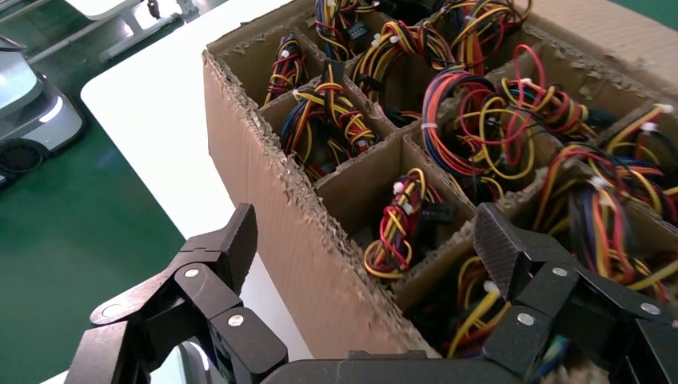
[request] I want to know how far the point at <179, 285> is from the camera. A rough figure will do.
[reply] Approximately 0.10m.
[request] I want to know how far the point at <360, 26> is from the camera. A rough figure will do.
[reply] Approximately 0.36m.
[request] I want to know how far the point at <105, 38> is from the camera. A rough figure will do.
[reply] Approximately 1.94m.
[request] I want to know how far the point at <33, 156> is from the camera. A rough figure will do.
[reply] Approximately 1.47m.
[request] I want to know how far the point at <433, 296> is from the camera. A rough figure will do.
[reply] Approximately 0.23m.
